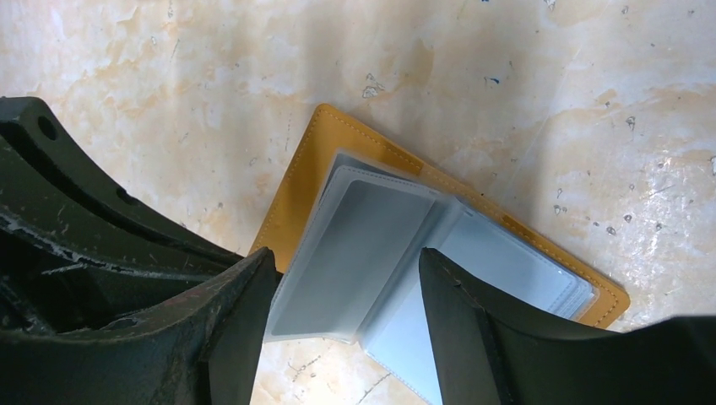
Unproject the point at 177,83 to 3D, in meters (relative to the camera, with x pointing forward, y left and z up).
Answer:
(0.242, 0.120, 0.081)

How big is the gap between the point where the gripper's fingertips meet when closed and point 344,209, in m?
0.019

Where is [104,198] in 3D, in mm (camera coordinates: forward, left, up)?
(123, 86, 2)

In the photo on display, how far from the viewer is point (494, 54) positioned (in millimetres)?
155

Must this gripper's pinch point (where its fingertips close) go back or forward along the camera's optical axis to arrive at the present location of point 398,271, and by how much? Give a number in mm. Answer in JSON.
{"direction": "forward", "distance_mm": 31}

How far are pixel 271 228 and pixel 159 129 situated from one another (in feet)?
0.381

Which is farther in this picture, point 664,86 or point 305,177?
point 305,177

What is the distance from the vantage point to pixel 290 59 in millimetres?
200

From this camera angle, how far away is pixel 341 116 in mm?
190

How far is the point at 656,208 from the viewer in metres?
0.138

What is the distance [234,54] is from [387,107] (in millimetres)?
105

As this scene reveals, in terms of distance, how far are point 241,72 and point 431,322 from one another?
0.177 meters

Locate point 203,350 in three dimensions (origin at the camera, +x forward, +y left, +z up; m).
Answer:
(0.079, 0.034, -0.032)

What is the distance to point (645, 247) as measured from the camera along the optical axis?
141 mm

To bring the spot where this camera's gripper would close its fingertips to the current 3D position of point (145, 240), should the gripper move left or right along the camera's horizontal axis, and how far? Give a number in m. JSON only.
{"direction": "left", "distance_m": 0.070}

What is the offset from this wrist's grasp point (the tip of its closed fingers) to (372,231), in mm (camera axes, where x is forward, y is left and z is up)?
(10, -10, 9)

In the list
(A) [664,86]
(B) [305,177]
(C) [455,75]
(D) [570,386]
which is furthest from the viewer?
(B) [305,177]

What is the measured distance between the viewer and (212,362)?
3.27 inches

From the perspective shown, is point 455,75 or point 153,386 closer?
point 153,386

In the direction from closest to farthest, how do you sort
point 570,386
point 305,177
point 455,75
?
point 570,386 → point 455,75 → point 305,177

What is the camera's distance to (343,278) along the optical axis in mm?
167

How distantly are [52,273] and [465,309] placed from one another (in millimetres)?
124

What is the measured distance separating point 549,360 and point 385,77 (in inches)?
5.97

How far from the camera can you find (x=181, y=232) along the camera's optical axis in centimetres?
14.4

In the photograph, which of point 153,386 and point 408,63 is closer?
point 153,386

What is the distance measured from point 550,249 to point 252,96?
178mm

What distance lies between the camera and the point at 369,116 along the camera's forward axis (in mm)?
184
